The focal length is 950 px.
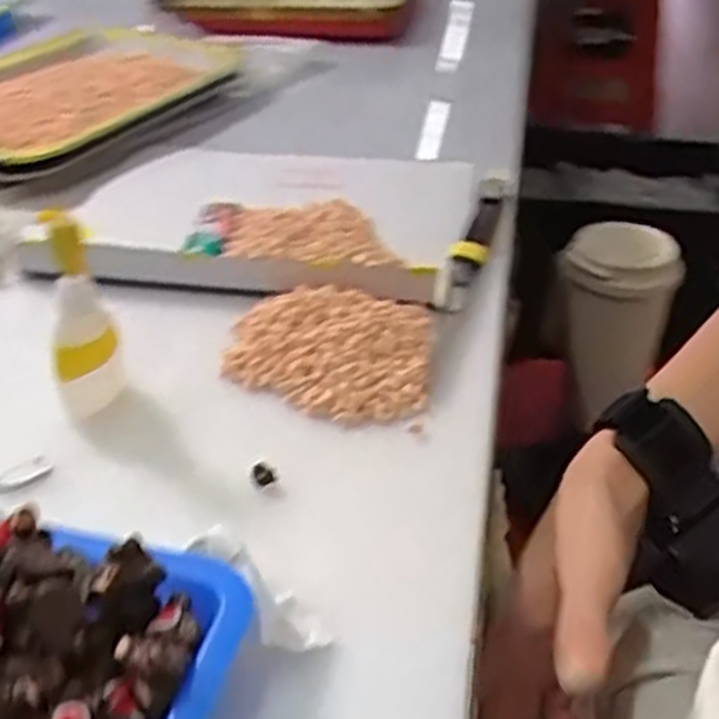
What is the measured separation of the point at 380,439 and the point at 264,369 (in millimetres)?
68

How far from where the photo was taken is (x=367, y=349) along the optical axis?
0.441 metres

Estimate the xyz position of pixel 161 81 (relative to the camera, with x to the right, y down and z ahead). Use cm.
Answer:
(-15.8, -22.2, 75.4)

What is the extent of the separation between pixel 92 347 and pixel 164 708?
0.182 m

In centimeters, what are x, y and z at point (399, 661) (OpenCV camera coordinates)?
(1.3, 10.0, 31.9)

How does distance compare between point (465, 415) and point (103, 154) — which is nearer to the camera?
point (465, 415)

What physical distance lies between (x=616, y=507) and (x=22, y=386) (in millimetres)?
306

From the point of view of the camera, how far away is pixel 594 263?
787mm

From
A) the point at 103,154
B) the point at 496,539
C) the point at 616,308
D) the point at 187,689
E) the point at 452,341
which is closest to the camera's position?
the point at 187,689

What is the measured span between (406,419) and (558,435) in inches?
20.05

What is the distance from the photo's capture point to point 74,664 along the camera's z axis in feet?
0.917

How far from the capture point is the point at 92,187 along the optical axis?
2.075 feet

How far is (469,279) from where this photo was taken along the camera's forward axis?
20.36 inches

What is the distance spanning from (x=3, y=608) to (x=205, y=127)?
517mm

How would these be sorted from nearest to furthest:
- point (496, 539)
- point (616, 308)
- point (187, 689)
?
1. point (187, 689)
2. point (496, 539)
3. point (616, 308)

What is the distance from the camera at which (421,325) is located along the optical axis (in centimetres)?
47.8

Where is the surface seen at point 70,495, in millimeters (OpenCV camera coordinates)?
(-115, 54, 379)

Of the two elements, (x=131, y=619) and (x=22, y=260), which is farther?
(x=22, y=260)

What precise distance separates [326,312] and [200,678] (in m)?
0.216

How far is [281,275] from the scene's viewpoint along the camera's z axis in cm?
49.6

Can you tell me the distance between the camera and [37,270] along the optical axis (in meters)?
0.515

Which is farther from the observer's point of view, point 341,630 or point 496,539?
point 496,539

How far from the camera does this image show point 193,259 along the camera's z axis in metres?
0.513
